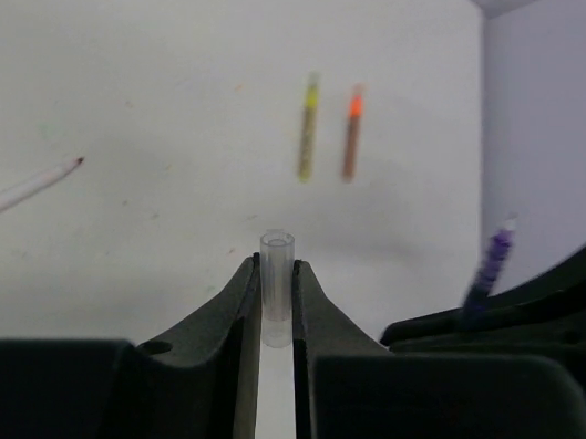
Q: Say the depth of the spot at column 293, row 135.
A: Estimated at 44.6 cm.
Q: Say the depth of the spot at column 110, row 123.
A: Estimated at 32.2 cm.
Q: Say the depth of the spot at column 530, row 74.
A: Estimated at 73.3 cm.
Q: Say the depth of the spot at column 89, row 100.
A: Estimated at 31.2 cm.
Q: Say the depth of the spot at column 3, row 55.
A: Estimated at 27.8 cm.
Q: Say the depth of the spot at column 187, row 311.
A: Estimated at 36.2 cm.
